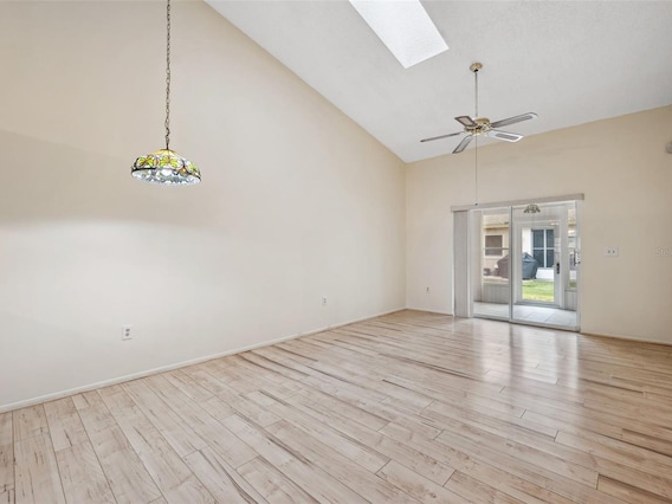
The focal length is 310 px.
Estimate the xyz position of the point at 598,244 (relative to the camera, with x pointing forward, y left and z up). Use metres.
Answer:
(4.96, -4.00, 0.12)

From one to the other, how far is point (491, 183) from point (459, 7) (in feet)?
11.0

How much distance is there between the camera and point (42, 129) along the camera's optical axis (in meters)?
2.54

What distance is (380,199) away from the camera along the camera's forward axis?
634cm

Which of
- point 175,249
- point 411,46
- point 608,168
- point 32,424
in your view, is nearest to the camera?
point 32,424

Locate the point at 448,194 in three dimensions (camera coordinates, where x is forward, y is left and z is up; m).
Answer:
(6.44, -2.28, 1.17)

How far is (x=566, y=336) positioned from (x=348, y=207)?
3935 mm

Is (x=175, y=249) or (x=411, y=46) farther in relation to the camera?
(x=411, y=46)

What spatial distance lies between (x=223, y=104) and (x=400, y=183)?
4234mm

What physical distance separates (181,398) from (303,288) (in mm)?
2385

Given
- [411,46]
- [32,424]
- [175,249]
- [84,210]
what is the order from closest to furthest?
[32,424]
[84,210]
[175,249]
[411,46]

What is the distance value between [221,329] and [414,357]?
2.40 metres

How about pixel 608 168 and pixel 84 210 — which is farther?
pixel 608 168

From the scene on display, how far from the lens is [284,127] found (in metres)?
4.53

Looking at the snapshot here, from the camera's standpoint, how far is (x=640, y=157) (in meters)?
4.66

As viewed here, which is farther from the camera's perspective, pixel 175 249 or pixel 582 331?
pixel 582 331

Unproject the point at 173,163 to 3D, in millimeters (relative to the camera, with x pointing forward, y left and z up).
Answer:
(2168, 1186, 638)

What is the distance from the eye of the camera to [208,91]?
369 cm

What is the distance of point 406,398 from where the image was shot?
2.72m

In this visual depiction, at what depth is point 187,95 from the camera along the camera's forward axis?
3.49 metres

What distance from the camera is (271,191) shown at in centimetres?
433

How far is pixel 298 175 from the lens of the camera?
15.5 ft

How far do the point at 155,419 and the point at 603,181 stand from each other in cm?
649
